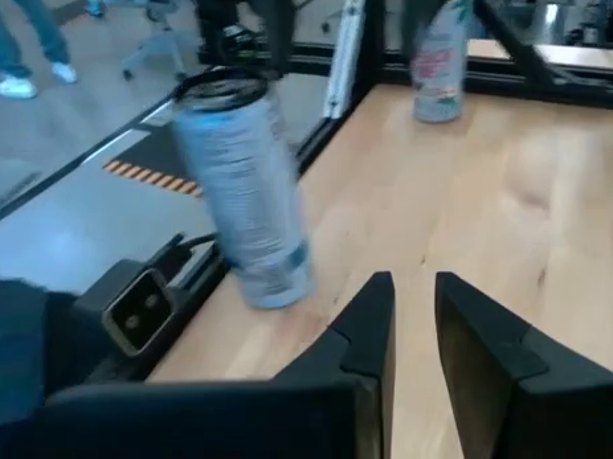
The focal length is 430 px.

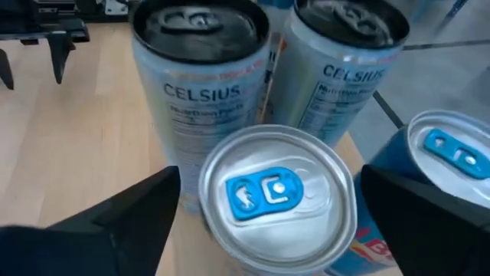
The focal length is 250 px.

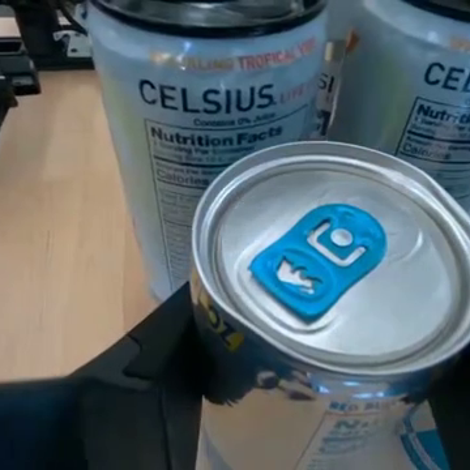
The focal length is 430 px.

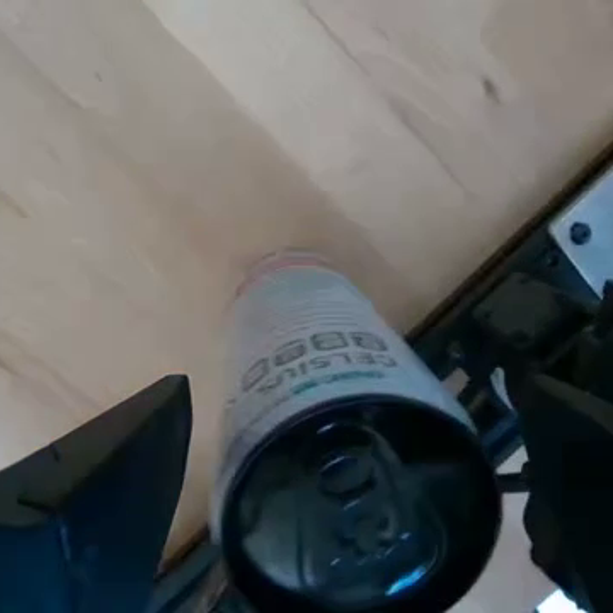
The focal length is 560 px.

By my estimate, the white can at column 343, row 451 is 4 inches from the camera.
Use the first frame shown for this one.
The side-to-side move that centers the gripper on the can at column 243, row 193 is 3 inches left.
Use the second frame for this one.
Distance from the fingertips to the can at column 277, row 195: 1 inch.
